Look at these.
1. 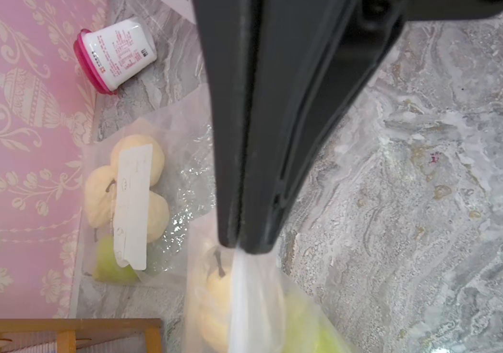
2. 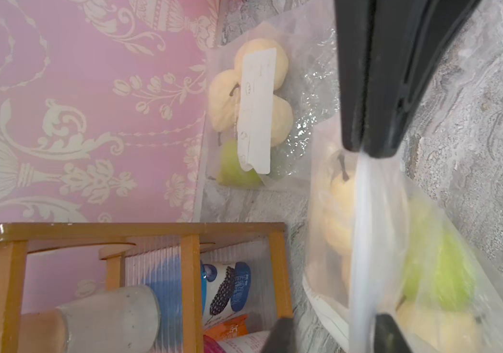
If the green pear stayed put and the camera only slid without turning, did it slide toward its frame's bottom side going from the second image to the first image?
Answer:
no
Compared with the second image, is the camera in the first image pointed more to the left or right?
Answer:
right
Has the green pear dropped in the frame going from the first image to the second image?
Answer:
no
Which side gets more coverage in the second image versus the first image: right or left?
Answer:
left
